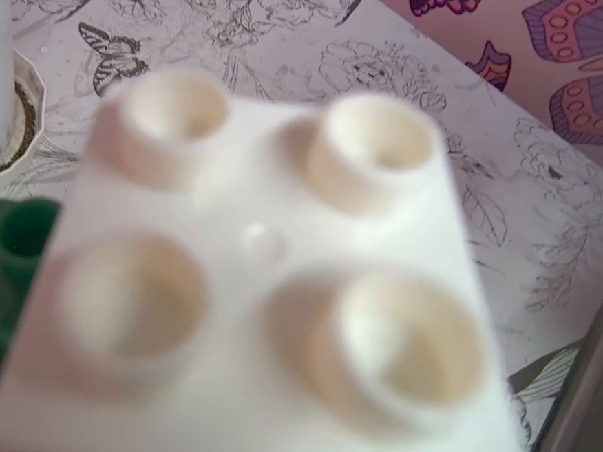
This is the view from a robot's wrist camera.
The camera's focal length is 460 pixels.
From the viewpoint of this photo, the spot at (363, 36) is 54.4 centimetres away.
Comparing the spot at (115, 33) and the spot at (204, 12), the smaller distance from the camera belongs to the spot at (115, 33).
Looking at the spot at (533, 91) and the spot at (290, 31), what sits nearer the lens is the spot at (290, 31).
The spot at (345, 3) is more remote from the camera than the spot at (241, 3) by 8.1 centimetres.
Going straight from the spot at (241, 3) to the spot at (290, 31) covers 6.1 centimetres.
